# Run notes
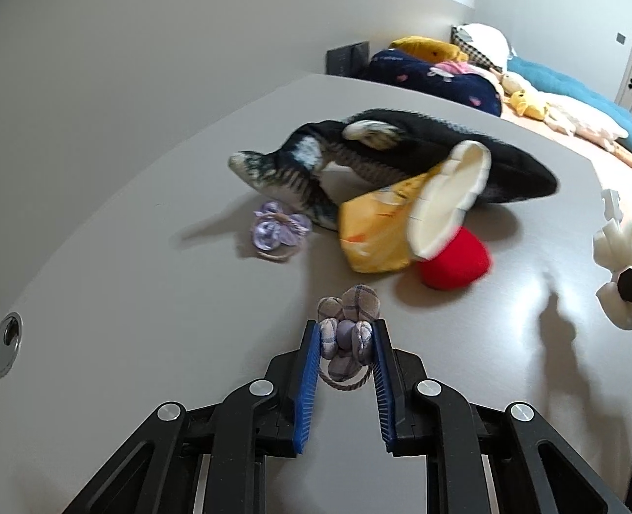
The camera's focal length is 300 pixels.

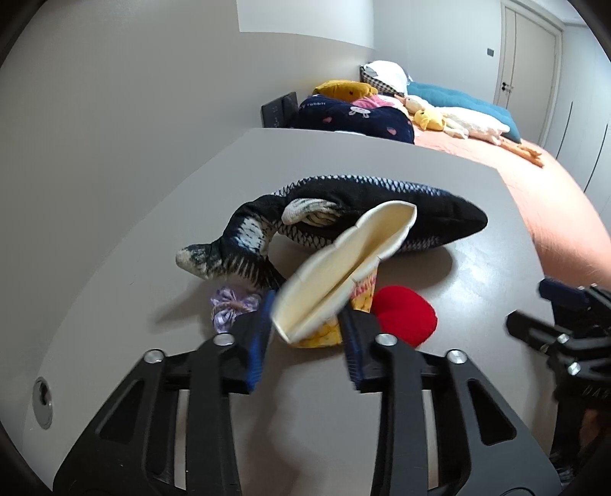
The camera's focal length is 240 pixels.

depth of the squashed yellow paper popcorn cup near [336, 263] 10.7 cm.
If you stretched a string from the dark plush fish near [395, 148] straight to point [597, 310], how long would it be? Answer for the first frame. 19.4 cm.
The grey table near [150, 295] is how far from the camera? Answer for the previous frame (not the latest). 18.0 cm.
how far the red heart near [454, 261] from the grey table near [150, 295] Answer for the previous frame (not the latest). 19.2 cm.
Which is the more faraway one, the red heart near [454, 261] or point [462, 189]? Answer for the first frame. The red heart near [454, 261].
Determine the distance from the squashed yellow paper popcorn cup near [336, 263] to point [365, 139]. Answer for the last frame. 33.1 cm.
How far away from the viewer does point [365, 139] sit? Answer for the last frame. 36.7 cm.
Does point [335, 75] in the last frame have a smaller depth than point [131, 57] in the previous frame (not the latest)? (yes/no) No.
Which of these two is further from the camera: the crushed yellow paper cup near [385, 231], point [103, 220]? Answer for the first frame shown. Point [103, 220].
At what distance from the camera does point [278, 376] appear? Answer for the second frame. 13.2 cm.
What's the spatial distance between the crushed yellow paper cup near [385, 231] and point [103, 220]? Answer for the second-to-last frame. 25.5 cm.
